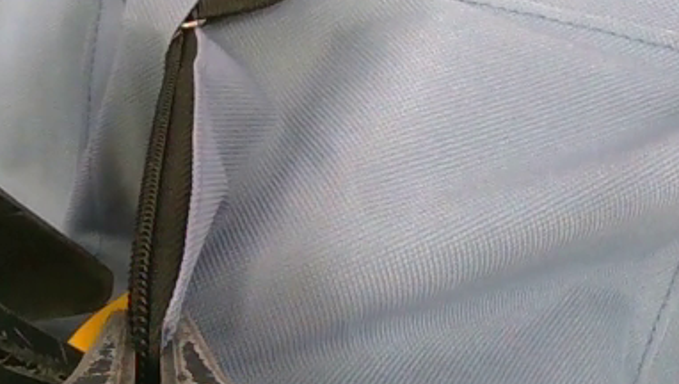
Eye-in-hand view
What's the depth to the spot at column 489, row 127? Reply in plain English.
About 23.5 cm.
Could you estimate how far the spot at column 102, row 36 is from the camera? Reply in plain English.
I'd estimate 23.9 cm.
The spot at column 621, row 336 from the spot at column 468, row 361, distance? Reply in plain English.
Looks like 5.0 cm.
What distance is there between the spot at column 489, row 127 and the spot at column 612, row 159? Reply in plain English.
It comes to 3.5 cm.
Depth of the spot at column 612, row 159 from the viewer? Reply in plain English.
Close to 23.8 cm.
